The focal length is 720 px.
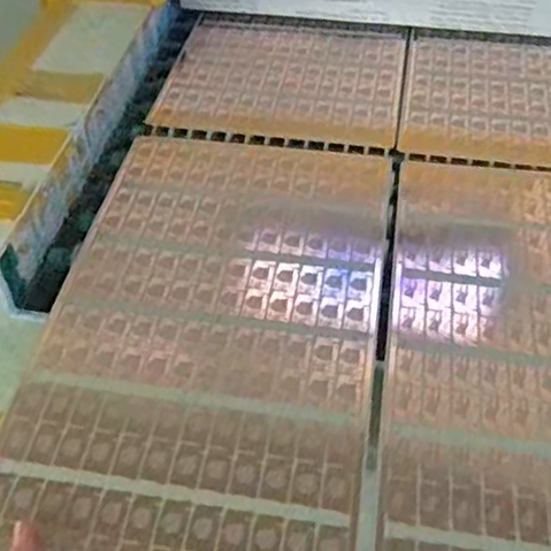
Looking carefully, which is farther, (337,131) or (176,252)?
(337,131)

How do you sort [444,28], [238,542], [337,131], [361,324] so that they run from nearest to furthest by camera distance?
[238,542] < [361,324] < [337,131] < [444,28]

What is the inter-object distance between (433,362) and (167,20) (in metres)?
0.68

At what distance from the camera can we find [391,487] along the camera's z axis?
56.9 cm

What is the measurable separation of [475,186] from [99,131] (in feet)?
1.48

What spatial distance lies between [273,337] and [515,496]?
0.789ft

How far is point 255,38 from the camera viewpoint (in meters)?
1.03

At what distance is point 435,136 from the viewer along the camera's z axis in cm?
87.2

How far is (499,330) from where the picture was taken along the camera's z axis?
664 millimetres

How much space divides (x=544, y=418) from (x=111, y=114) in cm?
62.3

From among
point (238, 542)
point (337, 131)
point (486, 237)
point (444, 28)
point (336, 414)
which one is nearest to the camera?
point (238, 542)

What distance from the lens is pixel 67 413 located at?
1.999 ft

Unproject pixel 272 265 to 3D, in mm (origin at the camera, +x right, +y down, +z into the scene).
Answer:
(-4, -10, 717)

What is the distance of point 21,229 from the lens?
27.39 inches

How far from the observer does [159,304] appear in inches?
26.86

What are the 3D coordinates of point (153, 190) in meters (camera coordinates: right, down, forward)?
(-0.137, -0.095, 0.797)

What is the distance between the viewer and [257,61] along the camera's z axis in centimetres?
97.8

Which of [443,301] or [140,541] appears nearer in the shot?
[140,541]

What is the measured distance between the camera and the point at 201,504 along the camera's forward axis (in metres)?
0.56

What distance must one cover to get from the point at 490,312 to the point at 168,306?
0.30m

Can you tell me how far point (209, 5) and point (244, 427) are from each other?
0.71m

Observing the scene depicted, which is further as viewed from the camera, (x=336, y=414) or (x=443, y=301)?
(x=443, y=301)

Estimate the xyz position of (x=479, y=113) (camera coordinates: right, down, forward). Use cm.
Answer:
(25.6, -20.4, 90.0)
